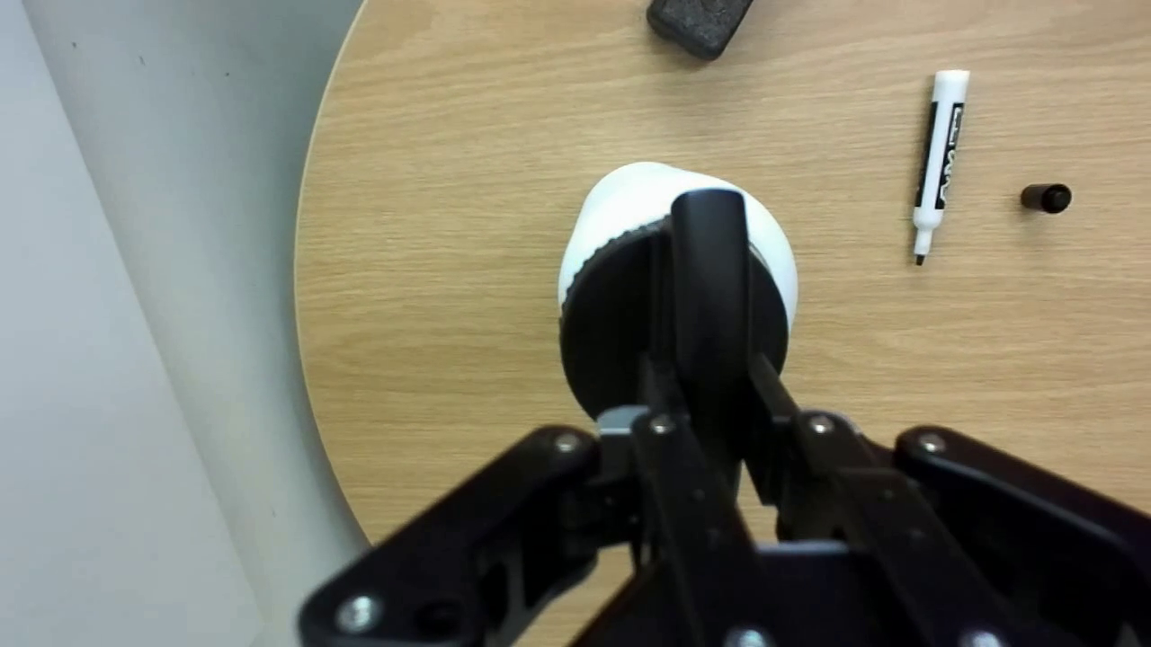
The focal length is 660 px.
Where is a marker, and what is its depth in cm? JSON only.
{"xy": [949, 95], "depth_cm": 39.3}
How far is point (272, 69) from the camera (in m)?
0.54
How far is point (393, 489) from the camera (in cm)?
49.0
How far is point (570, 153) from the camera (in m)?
0.42
